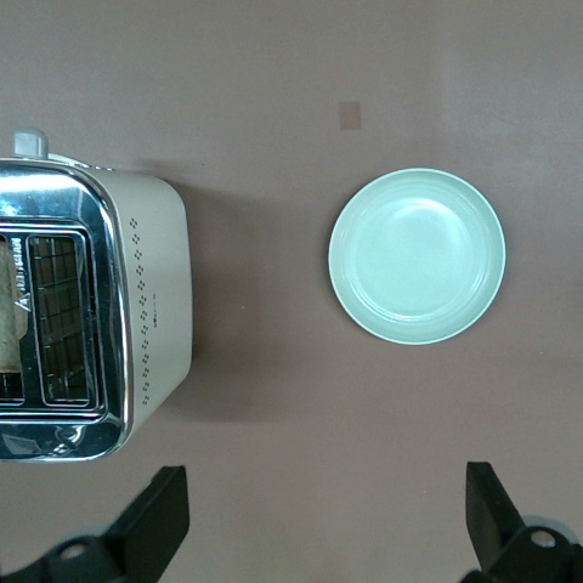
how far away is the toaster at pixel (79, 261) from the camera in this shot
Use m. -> Roughly 0.362 meters
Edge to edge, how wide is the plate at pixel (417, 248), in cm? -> Roughly 19.9 centimeters
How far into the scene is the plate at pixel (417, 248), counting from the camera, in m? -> Roughly 0.542 meters
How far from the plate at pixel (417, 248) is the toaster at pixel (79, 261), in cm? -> Roughly 33.6 centimeters
